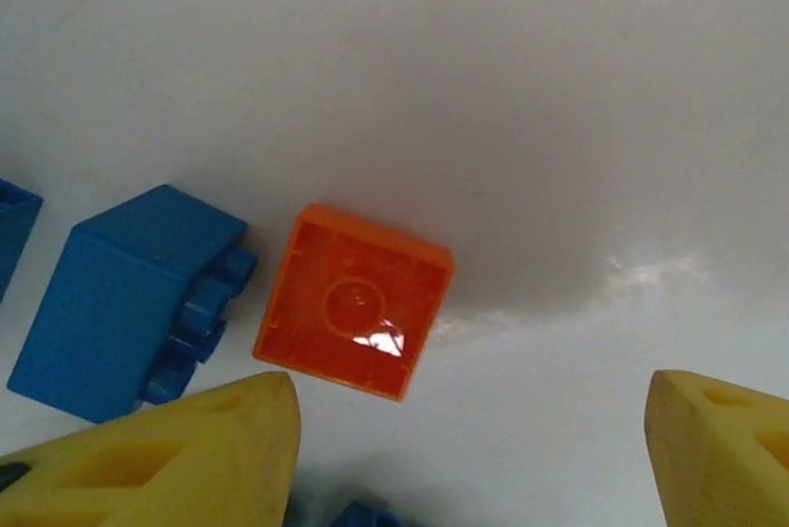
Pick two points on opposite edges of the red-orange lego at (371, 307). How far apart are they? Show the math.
Physical size: about 3.1 cm
Edge pixels: (278, 277), (429, 327)
Size in the image = sqrt((429 - 278)^2 + (327 - 277)^2) = 159 px
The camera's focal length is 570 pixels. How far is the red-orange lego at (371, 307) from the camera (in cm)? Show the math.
Distance from the camera = focal length * physical size / size in the image = 570 * 3.1 / 159 = 11.1 cm
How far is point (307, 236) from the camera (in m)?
0.108
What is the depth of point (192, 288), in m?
0.095
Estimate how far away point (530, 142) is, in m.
0.119
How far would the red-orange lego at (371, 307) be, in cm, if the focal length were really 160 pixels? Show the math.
Distance from the camera = focal length * physical size / size in the image = 160 * 3.1 / 159 = 3.1 cm
